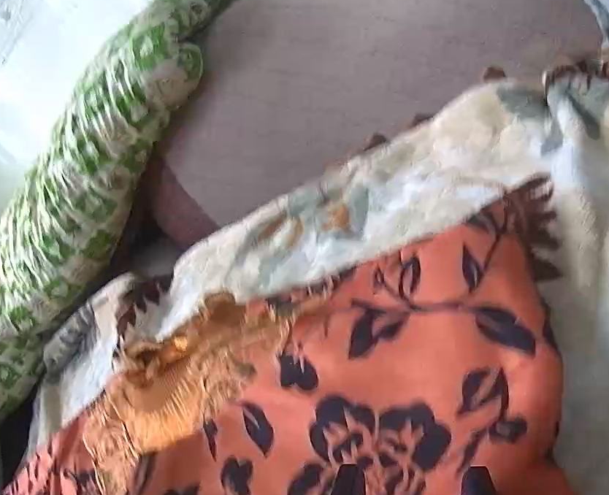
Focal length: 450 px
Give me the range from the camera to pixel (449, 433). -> 141 mm
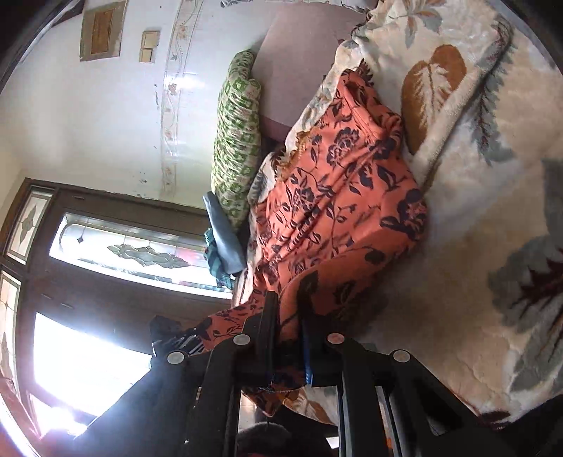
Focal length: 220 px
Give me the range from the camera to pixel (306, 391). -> 285 mm
